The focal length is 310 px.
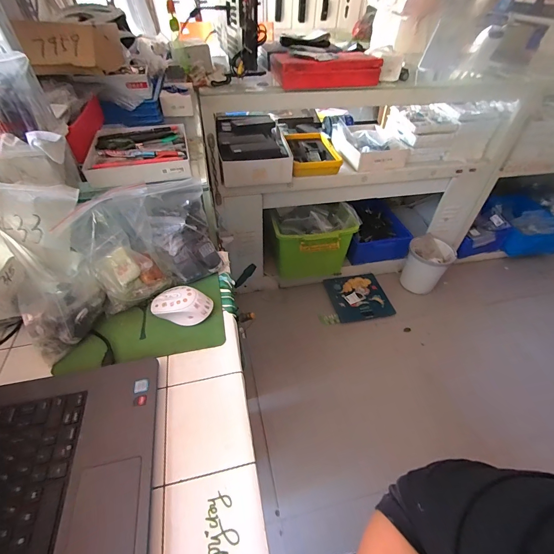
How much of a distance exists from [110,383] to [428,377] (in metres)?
1.20

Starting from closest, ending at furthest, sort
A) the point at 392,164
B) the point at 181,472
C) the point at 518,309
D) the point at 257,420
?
the point at 181,472 → the point at 257,420 → the point at 392,164 → the point at 518,309

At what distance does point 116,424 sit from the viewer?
377 millimetres

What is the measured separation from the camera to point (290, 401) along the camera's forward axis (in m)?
1.20

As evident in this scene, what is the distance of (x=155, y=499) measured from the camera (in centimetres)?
33.6

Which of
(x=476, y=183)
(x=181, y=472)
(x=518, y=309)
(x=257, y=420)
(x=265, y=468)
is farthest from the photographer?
(x=518, y=309)

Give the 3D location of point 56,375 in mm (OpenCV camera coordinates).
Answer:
(-319, 142, 442)

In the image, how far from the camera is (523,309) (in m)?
1.64

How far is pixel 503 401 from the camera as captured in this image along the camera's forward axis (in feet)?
4.33

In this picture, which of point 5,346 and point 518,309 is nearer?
point 5,346

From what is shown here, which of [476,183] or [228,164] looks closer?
[228,164]

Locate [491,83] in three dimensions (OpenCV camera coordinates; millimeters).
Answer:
(850, -765, 1210)

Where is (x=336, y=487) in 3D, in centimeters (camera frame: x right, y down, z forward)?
(20.5, 72.4, 105.2)

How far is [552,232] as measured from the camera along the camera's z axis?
1598 mm

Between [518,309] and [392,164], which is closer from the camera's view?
[392,164]

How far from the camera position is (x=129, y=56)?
85.1 centimetres

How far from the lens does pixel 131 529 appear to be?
309mm

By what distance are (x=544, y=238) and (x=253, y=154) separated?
1628mm

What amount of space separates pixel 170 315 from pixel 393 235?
1316 mm

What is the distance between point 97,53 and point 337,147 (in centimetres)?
94.0

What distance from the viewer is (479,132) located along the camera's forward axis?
1.22m

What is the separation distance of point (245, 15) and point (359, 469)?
146.7cm

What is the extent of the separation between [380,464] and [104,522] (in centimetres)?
105.1
